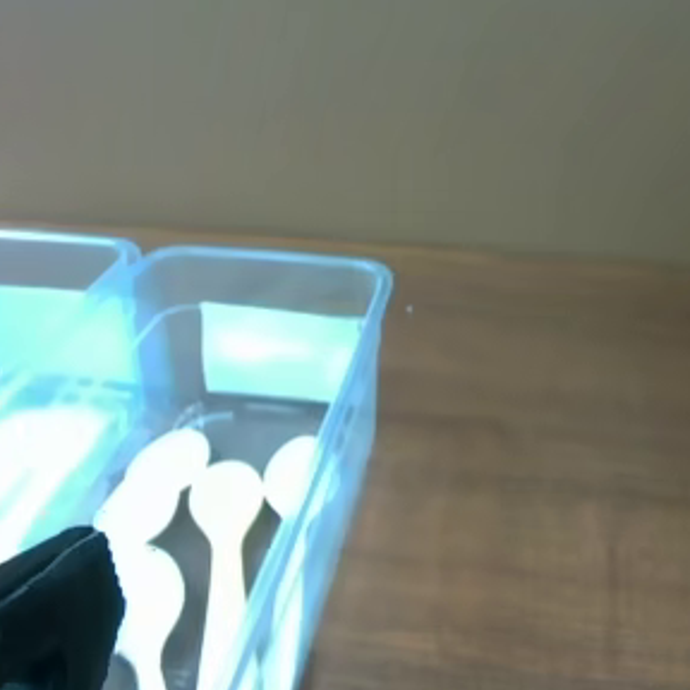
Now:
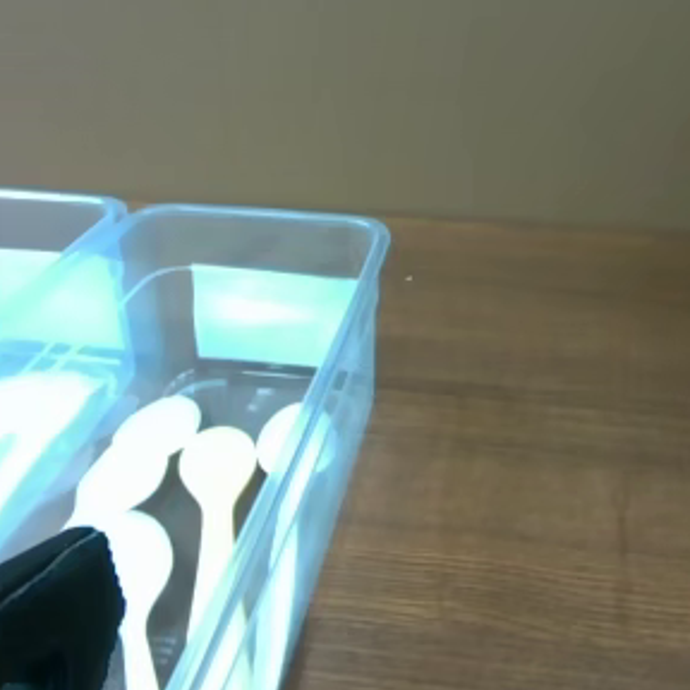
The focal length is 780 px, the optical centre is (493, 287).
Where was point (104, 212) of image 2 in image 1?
[118, 253]
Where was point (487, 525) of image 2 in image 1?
[484, 560]
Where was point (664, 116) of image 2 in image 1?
[658, 152]
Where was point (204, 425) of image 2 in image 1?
[213, 459]
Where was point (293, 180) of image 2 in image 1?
[297, 210]
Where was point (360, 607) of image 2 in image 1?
[363, 640]
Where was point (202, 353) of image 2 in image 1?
[210, 387]
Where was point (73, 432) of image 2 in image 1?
[87, 466]
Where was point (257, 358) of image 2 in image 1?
[264, 392]
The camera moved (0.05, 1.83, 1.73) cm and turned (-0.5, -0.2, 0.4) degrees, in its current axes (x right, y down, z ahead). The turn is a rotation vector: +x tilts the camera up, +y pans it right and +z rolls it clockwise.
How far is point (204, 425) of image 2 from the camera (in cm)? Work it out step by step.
Same point in image 1: (213, 459)
Lens distortion: small
Without the rotation = (213, 459) rotated by (0.5, 0.2, -0.4) degrees = (218, 454)
Disparity in y = 454 - 425 = 29 px
Pixels from centre = 454 - 287 = 167 px
Depth = (focal length * move down - pixels from centre * move ahead) / disparity = (780 * 1.83 - 167 * 1.73) / 29 = (1427.4 - 288.91) / 29 = 1138.49 / 29 = 39.3 cm
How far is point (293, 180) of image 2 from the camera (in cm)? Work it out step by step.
Same point in image 1: (297, 210)
Lens distortion: small
Without the rotation = (297, 210) rotated by (0.5, 0.2, -0.4) degrees = (299, 205)
Disparity in y = 205 - 180 = 25 px
Pixels from centre = 205 - 287 = -82 px
Depth = (focal length * move down - pixels from centre * move ahead) / disparity = (780 * 1.83 - (-82) * 1.73) / 25 = (1427.4 - (-141.86)) / 25 = 1569.26 / 25 = 62.8 cm
